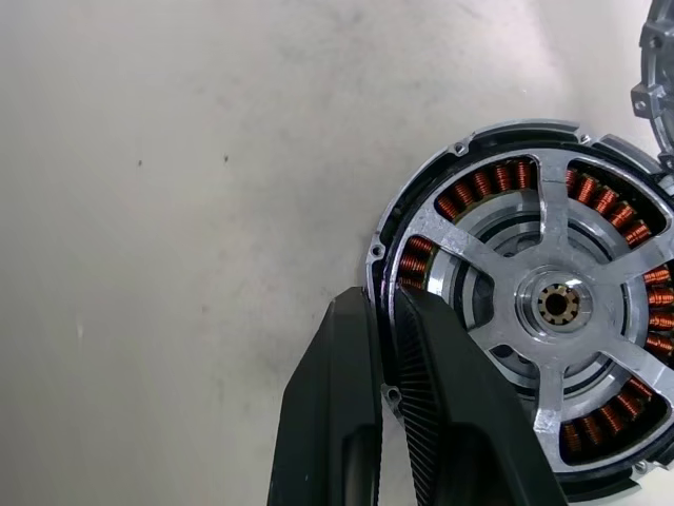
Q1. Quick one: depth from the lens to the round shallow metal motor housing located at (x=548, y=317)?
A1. I'd say 0.094 metres.

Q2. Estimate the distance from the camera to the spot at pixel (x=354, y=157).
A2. It's roughly 0.131 metres from the lens.

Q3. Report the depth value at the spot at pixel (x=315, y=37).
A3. I'd estimate 0.131 metres.

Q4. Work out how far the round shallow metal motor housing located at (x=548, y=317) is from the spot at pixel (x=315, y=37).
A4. Around 0.107 metres.

